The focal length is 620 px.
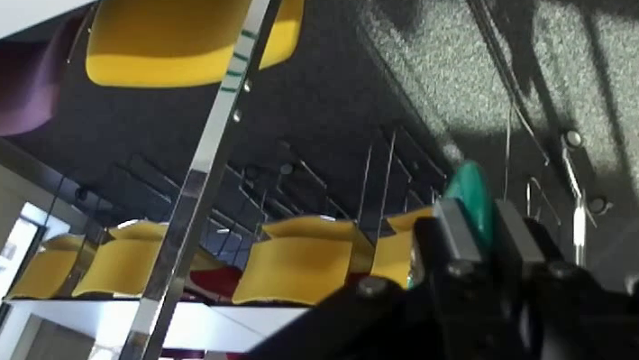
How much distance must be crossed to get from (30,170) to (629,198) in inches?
135.54

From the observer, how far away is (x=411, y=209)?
3063 mm

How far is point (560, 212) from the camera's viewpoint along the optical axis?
2.752 metres

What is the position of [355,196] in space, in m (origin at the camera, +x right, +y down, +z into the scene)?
(0.183, 0.080, 3.058)

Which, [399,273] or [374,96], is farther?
[374,96]

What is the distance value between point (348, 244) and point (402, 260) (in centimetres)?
34.6

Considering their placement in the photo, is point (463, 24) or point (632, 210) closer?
point (463, 24)

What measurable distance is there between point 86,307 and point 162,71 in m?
2.394

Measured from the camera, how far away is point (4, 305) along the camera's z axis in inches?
163.54

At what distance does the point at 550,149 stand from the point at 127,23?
173.0 centimetres

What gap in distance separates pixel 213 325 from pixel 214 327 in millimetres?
38

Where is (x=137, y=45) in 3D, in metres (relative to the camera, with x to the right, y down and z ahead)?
(-0.328, -0.244, 1.133)

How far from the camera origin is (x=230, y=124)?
25.91 inches

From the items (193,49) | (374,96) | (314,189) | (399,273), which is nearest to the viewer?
(193,49)

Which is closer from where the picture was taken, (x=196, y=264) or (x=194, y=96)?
(x=194, y=96)

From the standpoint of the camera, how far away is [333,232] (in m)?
2.393

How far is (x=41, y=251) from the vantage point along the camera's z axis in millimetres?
3514

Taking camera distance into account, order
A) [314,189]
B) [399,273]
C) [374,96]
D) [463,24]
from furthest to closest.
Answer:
[314,189]
[374,96]
[399,273]
[463,24]

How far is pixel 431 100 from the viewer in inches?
88.86

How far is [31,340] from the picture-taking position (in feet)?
13.561

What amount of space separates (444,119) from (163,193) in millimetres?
2029

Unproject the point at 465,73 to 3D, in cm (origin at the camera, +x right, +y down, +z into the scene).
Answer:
(50.2, -36.5, 207.8)

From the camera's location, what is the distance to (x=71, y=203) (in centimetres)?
417.4
